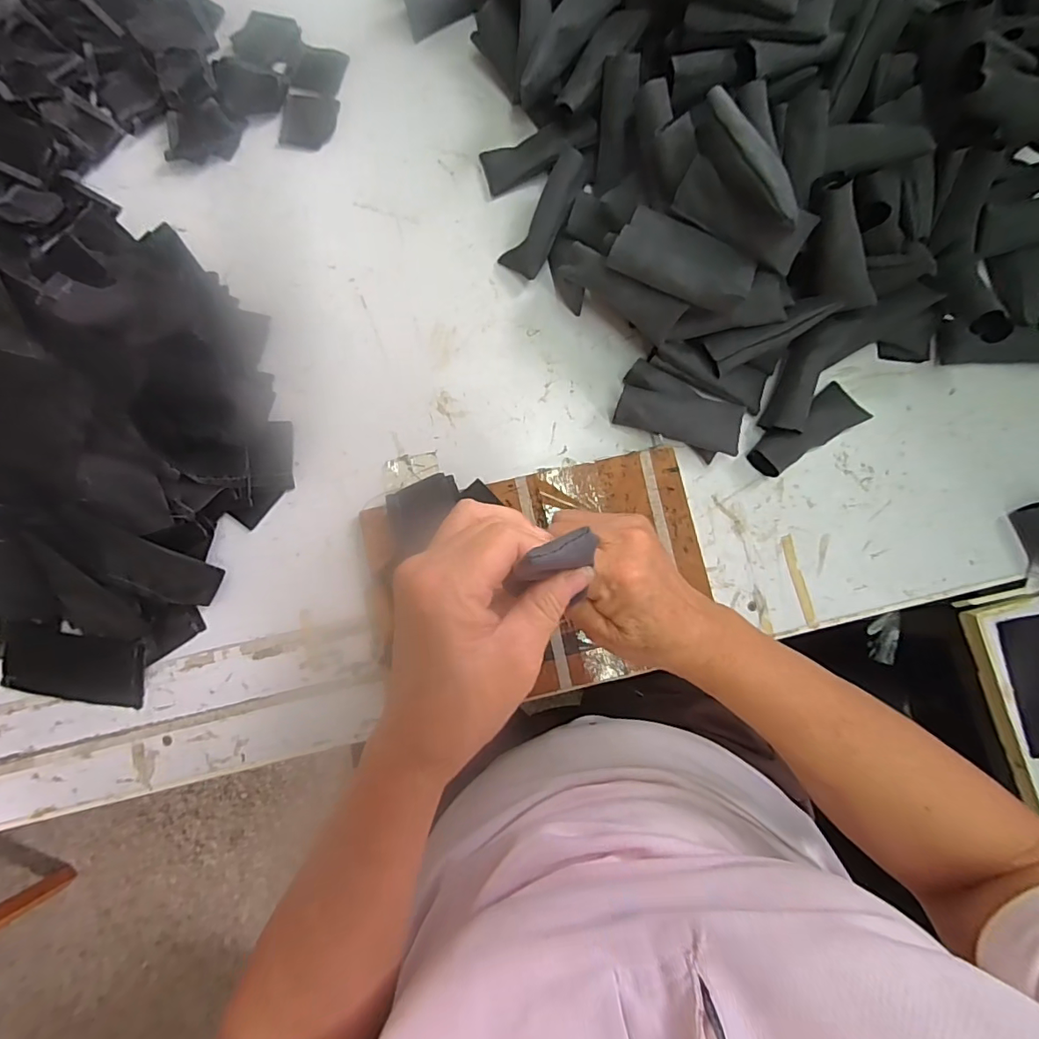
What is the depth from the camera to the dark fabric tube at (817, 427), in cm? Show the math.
Edge pixels: (759, 472), (853, 399)
Physical size across the line of sight ~ 10.1 cm
Size in pixels = sqrt((853 - 759)**2 + (472 - 399)**2) = 119 px
Focal length ~ 510 px
Depth = focal length * physical size / size in pixels = 510 * 10.1 / 119 = 43.3 cm
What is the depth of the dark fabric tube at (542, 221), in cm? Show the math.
Edge pixels: (584, 156), (514, 273)
Physical size across the line of sight ~ 11.8 cm
Size in pixels = sqrt((584 - 514)**2 + (273 - 156)**2) = 136 px
Depth = focal length * physical size / size in pixels = 510 * 11.8 / 136 = 44.2 cm
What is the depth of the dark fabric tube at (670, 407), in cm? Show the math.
Edge pixels: (622, 389), (740, 428)
Physical size across the line of sight ~ 10.6 cm
Size in pixels = sqrt((740 - 622)**2 + (428 - 389)**2) = 124 px
Depth = focal length * physical size / size in pixels = 510 * 10.6 / 124 = 43.6 cm
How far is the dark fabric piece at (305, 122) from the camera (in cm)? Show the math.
Edge pixels: (313, 94), (305, 150)
Physical size across the line of sight ~ 5.4 cm
Size in pixels = sqrt((313 - 305)**2 + (150 - 94)**2) = 57 px
Depth = focal length * physical size / size in pixels = 510 * 5.4 / 57 = 48.3 cm
